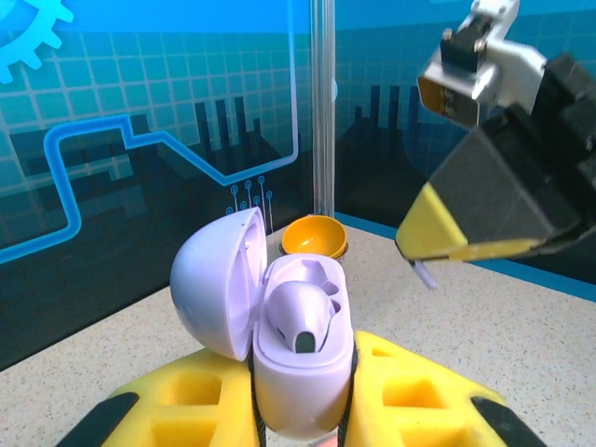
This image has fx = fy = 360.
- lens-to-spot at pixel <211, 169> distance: 66.1 centimetres
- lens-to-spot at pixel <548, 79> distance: 14.8 centimetres
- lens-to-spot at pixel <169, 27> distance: 54.2 centimetres
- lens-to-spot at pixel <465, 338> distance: 49.3 centimetres
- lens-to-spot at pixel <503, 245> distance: 16.3 centimetres
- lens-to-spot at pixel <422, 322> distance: 52.6 centimetres
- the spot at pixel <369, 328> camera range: 52.0 centimetres
